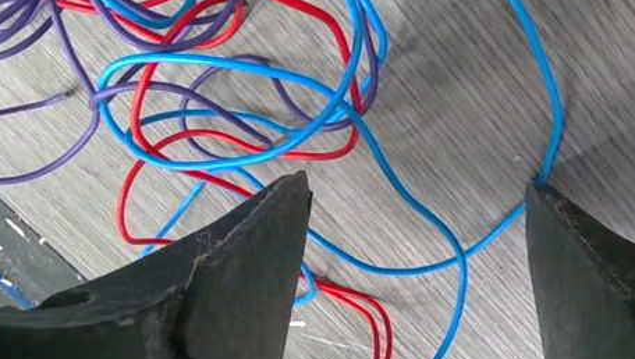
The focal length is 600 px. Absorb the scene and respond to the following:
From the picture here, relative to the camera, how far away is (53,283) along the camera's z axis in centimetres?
31.4

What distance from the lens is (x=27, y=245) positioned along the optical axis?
0.303 meters

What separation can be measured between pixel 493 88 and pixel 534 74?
0.011 meters

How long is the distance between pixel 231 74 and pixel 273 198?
0.056 meters

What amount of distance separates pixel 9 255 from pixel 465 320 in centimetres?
23.0

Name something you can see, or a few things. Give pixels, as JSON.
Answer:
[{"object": "blue strand", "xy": [463, 273]}]

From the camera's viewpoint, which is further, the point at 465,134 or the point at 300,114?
the point at 300,114

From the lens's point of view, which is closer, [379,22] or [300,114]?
[379,22]

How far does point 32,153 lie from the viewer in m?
0.251

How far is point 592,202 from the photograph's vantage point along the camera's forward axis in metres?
0.139

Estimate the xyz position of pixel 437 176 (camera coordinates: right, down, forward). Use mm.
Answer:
(32, -1, 158)

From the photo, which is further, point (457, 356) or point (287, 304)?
point (457, 356)

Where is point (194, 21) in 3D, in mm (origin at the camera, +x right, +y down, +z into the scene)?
(-29, -39, 151)

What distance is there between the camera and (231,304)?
0.097 meters

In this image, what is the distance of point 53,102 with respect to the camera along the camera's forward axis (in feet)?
0.724

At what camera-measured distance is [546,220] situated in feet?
0.386

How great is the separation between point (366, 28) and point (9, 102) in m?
0.159

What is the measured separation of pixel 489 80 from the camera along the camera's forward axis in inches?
5.23
